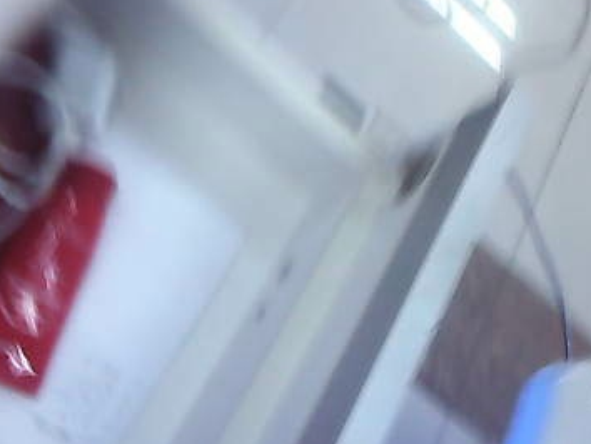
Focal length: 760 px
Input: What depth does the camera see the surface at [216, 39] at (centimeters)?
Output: around 42.2 centimeters
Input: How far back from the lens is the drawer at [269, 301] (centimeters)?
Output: around 45.9 centimeters
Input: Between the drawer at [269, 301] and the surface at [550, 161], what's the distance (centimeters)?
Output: around 115.7 centimeters
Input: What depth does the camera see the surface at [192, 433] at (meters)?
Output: around 0.421 meters
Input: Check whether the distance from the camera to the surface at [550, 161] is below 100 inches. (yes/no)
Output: yes
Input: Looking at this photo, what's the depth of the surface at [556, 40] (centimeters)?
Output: around 158.5 centimeters
